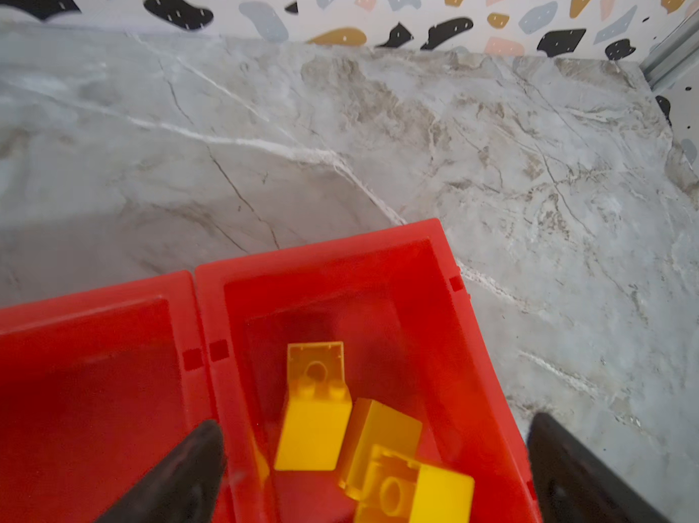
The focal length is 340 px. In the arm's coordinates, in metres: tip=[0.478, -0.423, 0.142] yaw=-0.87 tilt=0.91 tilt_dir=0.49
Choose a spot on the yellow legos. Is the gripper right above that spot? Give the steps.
Yellow legos: pixel (315, 414)
Where the gripper would land: (326, 427)
Offset right in the image ≈ -0.005 m
Offset up in the image ≈ 0.006 m
Image right, in the arm's axes = (cos(yaw), sin(yaw)) = (cos(-0.87), sin(-0.87)) = (0.645, -0.764)
Image up, in the arm's axes = (-sin(yaw), cos(yaw)) = (0.764, 0.645)
Move = offset right · image right + offset up · image up = -0.005 · (0.645, -0.764) + 0.006 · (0.764, 0.645) = (0.001, 0.008) m
Target = tip + move = (0.478, -0.423) + (0.001, 0.008) = (0.479, -0.415) m
Length of the move = √(0.001² + 0.008²) = 0.008 m
Lined up (within 0.02 m)? 0.008 < 0.02, so yes
